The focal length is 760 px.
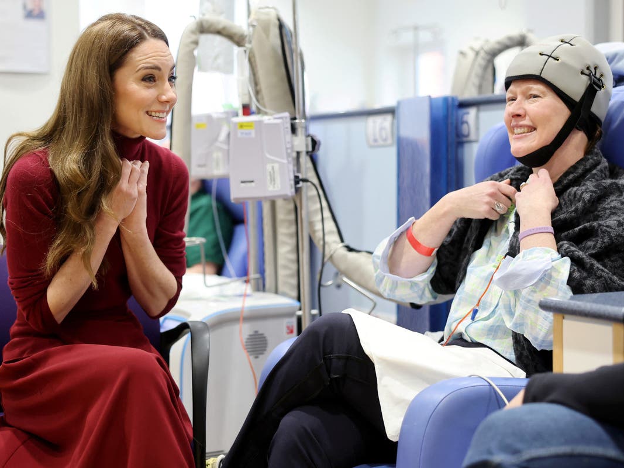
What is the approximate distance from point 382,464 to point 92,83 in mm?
979

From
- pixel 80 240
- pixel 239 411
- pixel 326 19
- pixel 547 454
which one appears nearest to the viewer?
pixel 547 454

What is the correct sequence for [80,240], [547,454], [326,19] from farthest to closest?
[326,19] > [80,240] > [547,454]

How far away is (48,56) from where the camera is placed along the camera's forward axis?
9.30ft

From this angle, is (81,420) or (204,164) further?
(204,164)

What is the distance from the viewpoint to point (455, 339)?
1.70m

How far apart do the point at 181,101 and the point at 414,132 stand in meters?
0.85

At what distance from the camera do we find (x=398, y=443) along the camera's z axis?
1.36 metres

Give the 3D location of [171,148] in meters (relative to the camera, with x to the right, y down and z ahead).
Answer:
(-0.52, -0.31, 2.77)

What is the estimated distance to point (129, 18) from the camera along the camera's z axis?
1668mm

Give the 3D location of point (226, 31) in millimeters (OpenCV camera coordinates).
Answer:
(-313, -742, 2781)

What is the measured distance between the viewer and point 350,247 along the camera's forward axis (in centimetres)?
270

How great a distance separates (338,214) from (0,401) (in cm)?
183

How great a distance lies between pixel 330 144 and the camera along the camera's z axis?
3263mm

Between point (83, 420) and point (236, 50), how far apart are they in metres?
1.70

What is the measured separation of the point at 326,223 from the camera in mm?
2780

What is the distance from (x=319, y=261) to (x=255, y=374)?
0.74 meters

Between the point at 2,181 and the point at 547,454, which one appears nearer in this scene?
the point at 547,454

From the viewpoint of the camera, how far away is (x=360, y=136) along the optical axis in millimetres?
3082

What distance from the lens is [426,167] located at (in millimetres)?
2489

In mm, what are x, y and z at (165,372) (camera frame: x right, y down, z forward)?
(-310, 294, 1607)

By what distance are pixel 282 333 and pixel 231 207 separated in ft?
3.07

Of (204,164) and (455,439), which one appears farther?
(204,164)
